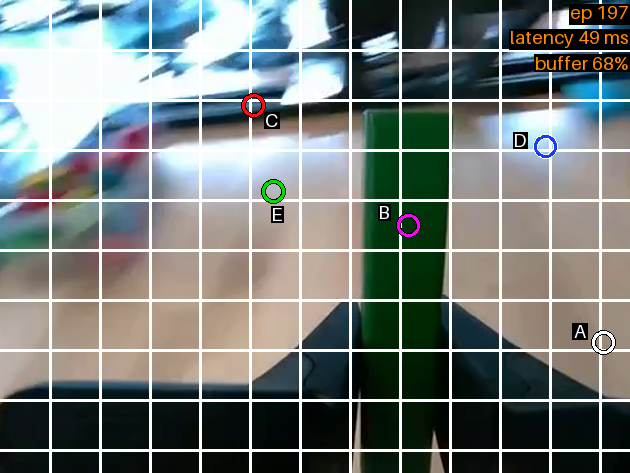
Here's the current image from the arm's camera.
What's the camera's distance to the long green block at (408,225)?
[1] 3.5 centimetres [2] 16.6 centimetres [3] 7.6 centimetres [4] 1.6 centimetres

[3]

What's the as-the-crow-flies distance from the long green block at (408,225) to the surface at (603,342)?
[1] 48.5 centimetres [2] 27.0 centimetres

[2]

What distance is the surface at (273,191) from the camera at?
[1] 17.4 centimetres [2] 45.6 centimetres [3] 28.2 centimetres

[2]

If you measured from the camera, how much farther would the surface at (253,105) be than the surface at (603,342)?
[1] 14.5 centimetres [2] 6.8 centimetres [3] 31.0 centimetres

[3]

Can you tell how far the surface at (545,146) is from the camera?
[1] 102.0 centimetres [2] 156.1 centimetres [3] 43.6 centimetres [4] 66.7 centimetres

[3]

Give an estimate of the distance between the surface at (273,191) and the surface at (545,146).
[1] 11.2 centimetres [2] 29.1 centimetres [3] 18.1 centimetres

[2]

